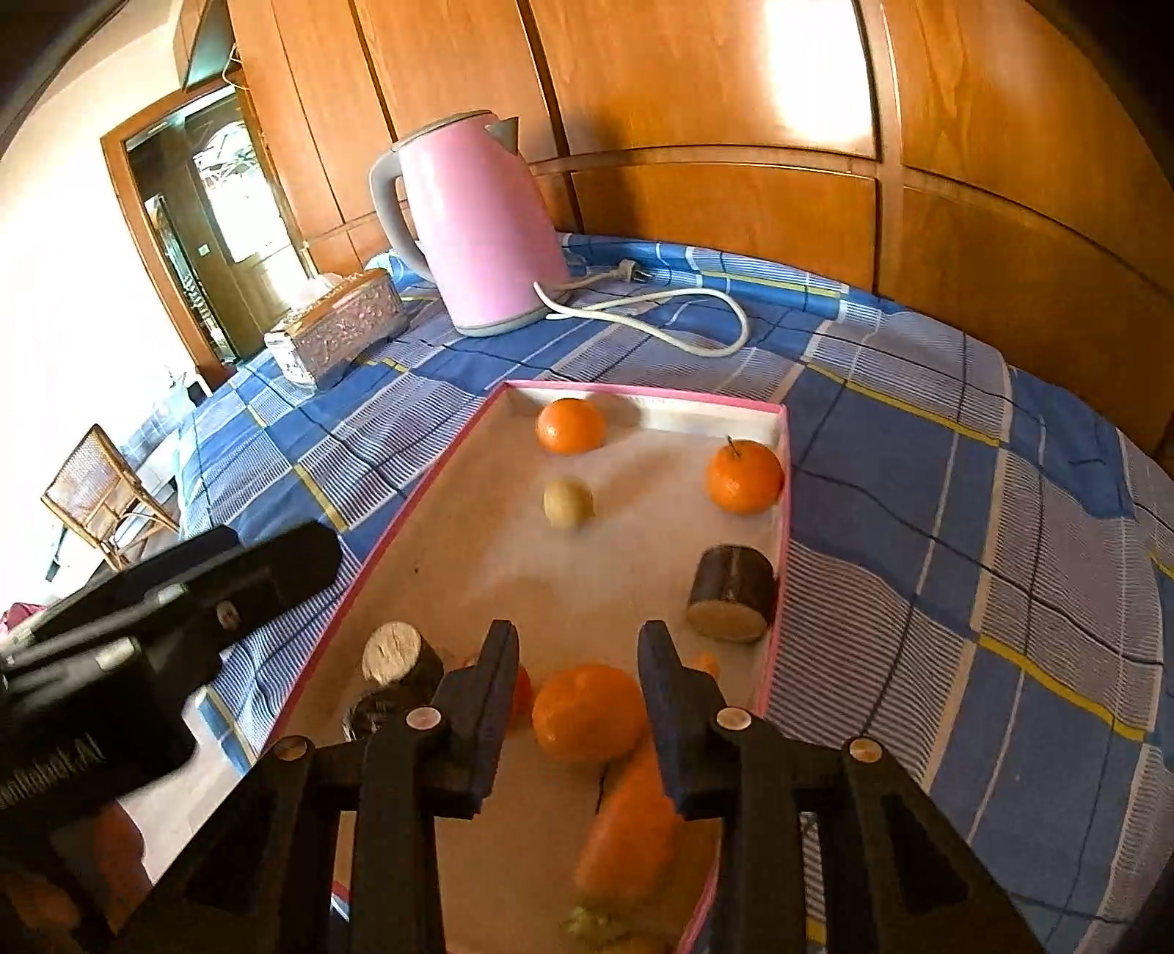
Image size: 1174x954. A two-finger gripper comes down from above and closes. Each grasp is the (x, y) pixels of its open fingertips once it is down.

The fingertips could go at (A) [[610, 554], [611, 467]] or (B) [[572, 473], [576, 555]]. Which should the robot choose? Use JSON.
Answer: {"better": "B", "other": "misses"}

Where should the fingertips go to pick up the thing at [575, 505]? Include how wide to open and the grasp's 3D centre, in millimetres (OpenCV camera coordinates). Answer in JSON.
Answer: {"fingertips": [[569, 558], [572, 472]], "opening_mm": 62, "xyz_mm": [-3, 0, 243]}

